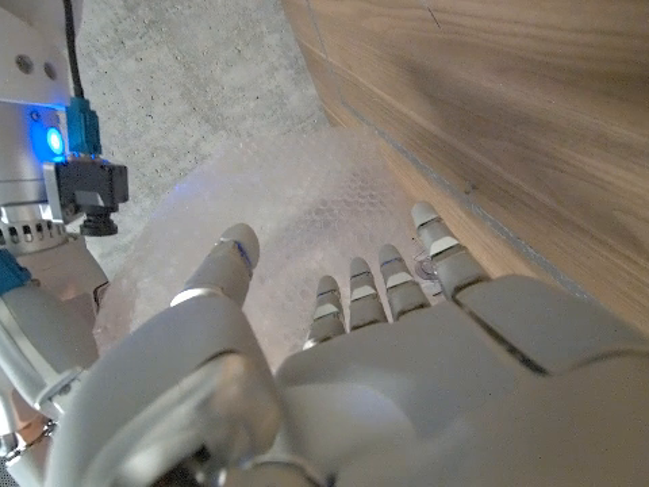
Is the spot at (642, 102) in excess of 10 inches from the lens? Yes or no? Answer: no
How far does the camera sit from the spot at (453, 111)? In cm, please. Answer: The distance between the lens and the spot at (453, 111) is 30.3 centimeters.
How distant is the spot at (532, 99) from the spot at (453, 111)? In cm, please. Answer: distance from the spot at (453, 111) to the spot at (532, 99) is roughly 9.7 centimeters
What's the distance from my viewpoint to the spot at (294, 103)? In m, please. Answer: The camera sees the spot at (294, 103) at a depth of 0.858 meters.
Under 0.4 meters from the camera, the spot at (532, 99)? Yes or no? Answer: yes
